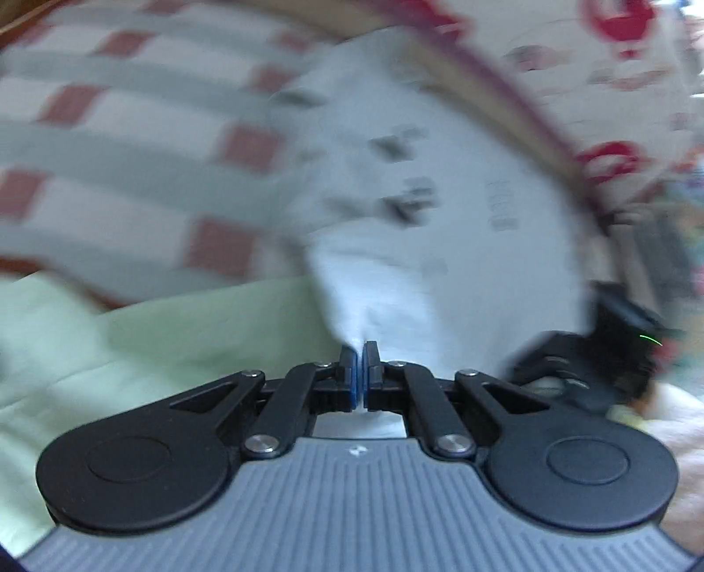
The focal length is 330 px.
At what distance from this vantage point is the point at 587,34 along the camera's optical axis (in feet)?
1.275

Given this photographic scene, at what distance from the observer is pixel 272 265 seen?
0.315 meters

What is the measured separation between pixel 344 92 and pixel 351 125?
0.257 feet

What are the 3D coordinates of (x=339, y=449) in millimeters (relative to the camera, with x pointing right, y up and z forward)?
(-4, -37, 61)

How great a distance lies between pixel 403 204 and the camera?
1.462 ft

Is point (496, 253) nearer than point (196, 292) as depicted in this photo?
No

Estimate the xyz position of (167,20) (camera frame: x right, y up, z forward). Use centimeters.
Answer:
(-31.0, 40.7, 35.0)

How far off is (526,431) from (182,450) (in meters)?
0.076

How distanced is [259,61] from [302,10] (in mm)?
165

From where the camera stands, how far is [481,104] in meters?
0.615

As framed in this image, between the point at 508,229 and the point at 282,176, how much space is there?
420 millimetres

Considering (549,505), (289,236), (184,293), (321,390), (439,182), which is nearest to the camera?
(549,505)

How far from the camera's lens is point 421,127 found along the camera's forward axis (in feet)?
1.784

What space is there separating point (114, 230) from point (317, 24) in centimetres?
50.1

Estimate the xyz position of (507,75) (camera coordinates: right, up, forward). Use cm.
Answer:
(30.2, 39.6, 53.3)

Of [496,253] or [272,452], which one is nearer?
[272,452]

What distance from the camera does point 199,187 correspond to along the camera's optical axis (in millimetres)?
307

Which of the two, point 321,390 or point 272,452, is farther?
point 321,390

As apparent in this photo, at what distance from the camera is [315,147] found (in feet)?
1.308

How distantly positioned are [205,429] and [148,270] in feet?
0.805

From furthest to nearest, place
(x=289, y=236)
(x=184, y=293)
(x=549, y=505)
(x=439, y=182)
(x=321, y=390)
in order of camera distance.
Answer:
1. (x=439, y=182)
2. (x=289, y=236)
3. (x=184, y=293)
4. (x=321, y=390)
5. (x=549, y=505)

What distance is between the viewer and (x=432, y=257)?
44.1 cm

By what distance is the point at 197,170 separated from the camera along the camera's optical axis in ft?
1.022
